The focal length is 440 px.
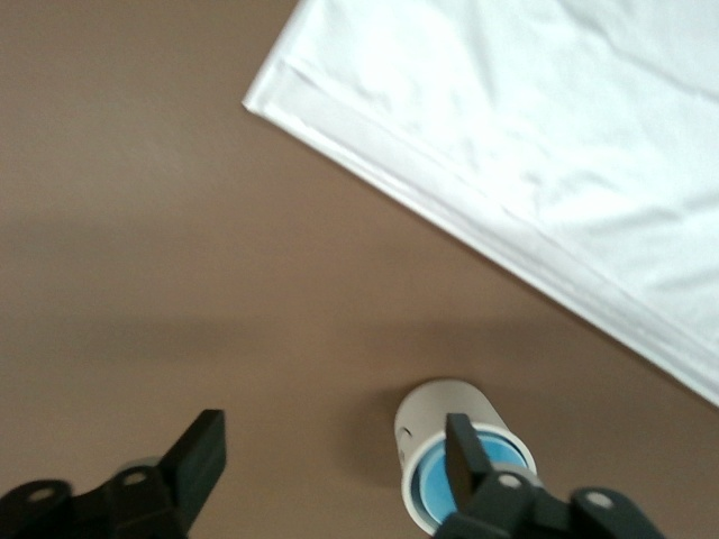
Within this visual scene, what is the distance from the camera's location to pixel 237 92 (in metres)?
0.328

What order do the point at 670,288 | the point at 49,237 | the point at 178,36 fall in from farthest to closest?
1. the point at 670,288
2. the point at 49,237
3. the point at 178,36

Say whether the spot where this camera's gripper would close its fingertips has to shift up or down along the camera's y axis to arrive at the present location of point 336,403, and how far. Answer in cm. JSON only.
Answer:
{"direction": "down", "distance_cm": 5.0}

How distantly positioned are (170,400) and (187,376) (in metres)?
0.027

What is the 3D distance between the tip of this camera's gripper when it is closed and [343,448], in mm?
241

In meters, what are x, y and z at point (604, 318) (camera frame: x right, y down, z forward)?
(0.206, 0.038, 0.369)

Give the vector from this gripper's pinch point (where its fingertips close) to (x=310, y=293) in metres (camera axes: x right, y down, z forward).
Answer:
(-0.033, -0.046, 0.195)

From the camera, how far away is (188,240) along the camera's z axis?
347mm

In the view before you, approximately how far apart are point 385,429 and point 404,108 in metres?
0.270

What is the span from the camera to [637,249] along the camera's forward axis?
361mm

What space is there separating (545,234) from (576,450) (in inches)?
8.09

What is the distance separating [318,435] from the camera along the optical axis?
0.383 meters

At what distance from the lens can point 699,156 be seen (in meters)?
0.350

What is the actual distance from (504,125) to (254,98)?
7.62 inches

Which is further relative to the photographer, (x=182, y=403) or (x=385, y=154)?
(x=182, y=403)

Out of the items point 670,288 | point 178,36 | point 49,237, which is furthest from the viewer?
point 670,288

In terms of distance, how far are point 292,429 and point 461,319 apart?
0.175 meters

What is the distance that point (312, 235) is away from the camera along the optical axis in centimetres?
35.1

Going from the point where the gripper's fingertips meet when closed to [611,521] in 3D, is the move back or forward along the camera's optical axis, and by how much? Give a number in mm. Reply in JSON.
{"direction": "back", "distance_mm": 72}

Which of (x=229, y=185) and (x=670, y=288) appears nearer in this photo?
(x=229, y=185)

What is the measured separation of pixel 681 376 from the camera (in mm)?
382

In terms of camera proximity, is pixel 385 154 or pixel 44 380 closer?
pixel 385 154

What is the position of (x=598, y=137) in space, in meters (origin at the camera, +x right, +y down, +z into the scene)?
(0.187, -0.109, 0.343)

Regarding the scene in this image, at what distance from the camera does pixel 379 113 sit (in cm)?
33.1

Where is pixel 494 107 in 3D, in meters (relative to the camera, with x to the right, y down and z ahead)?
(0.102, -0.129, 0.335)

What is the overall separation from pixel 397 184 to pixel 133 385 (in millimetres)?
278

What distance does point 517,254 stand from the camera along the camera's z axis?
0.356 metres
